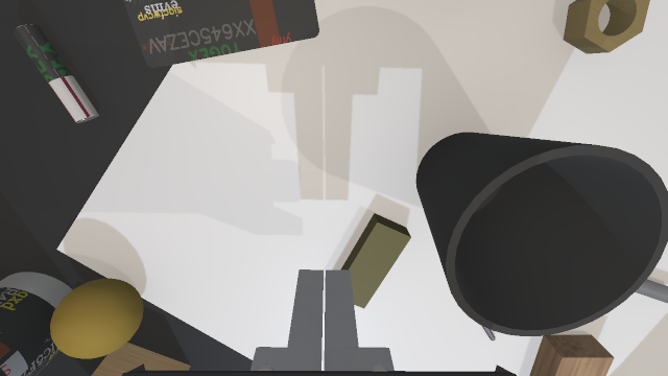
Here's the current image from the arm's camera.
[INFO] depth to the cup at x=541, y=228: 6in.
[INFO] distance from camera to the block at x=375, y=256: 7in.
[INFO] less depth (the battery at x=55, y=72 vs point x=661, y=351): The battery at x=55, y=72.
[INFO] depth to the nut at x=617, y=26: 6in.
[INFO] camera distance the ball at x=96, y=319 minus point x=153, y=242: -1in.
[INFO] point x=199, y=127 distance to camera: 6in.
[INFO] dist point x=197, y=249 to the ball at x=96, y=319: 2in.
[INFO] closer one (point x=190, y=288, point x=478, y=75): Point x=478, y=75.
